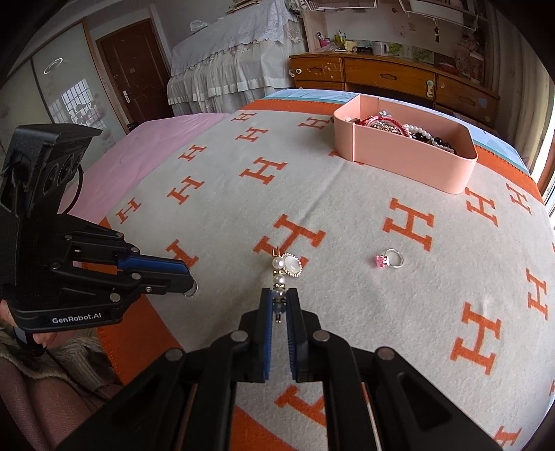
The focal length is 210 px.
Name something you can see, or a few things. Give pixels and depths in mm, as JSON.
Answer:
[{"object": "pink square stone", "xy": [380, 261], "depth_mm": 140}]

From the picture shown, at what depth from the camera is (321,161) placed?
23.3cm

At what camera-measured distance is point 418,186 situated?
18.2 cm

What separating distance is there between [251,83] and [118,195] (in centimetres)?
109.5

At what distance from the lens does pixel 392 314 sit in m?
0.119

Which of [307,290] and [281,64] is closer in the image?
[307,290]

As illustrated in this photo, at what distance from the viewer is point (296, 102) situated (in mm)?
398

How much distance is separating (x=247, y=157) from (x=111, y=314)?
24.5 cm

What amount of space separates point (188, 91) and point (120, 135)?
103.2cm

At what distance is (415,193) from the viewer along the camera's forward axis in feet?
0.581

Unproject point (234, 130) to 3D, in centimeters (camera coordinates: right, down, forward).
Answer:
(-8.1, -20.3, 35.3)

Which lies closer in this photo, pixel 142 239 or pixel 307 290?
pixel 307 290

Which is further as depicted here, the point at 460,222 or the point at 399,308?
the point at 460,222

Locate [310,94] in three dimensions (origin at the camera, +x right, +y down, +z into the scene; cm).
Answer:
(8.2, -36.5, 44.0)

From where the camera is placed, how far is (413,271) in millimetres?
133

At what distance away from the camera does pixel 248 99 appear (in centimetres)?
123.7

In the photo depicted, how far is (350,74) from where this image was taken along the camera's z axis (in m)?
0.828

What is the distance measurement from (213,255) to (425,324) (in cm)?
17.5
